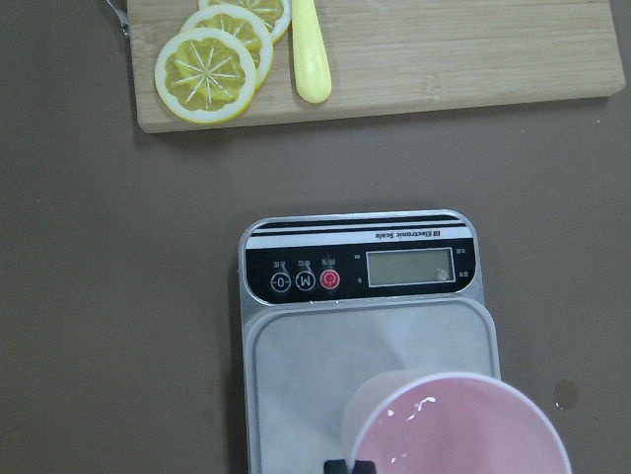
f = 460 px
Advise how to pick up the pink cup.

Grip it gently and keep it upright

I need to know which is nearer the camera, the spot at x=392, y=120 or the spot at x=125, y=424. Reply in plain English.

Comparing the spot at x=392, y=120 with the spot at x=125, y=424, the nearer to the camera is the spot at x=125, y=424.

How far into the scene is the spot at x=432, y=75, counting from the camera? Answer in m. Reply in plain English.

In this image, the depth of the spot at x=432, y=75 is roughly 0.301 meters.

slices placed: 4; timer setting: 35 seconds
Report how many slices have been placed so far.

4 slices

How far is the yellow plastic knife @ x=309, y=54 from me, looking through this camera? Answer in m. Reply in plain English.

The distance between the lens and the yellow plastic knife @ x=309, y=54 is 0.280 meters.

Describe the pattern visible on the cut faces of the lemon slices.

Pale lines radiating from the center

Q: distance between the spot at x=455, y=264 and the yellow plastic knife @ x=309, y=54? Answer in m. Reply in plain English.

The Euclidean distance from the spot at x=455, y=264 to the yellow plastic knife @ x=309, y=54 measures 0.156 meters.

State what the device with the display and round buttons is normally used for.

It is used for weighing things.

